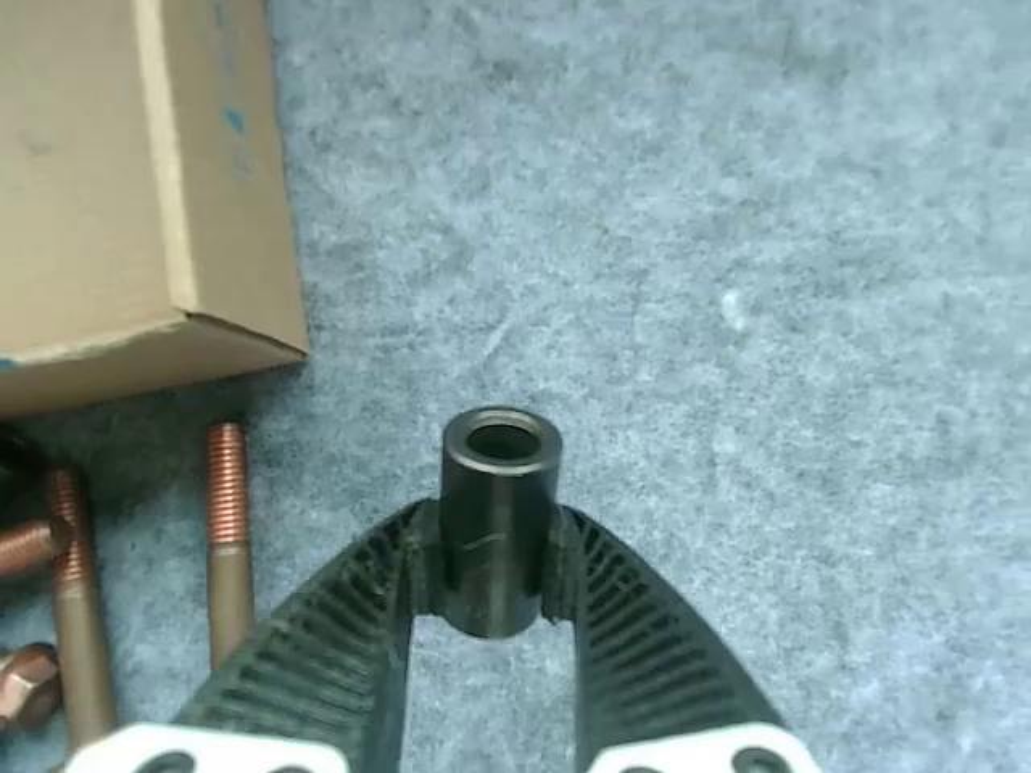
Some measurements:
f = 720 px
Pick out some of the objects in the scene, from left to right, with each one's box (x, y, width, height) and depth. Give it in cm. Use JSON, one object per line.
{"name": "cardboard box", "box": [0, 0, 308, 415], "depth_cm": 18.0}
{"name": "copper threaded bolt", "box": [0, 519, 71, 59], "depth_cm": 16.3}
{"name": "copper threaded bolt", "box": [0, 643, 61, 87], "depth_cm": 16.0}
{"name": "copper threaded bolt", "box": [47, 469, 71, 281], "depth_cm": 16.3}
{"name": "copper threaded bolt", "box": [208, 422, 47, 248], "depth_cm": 16.4}

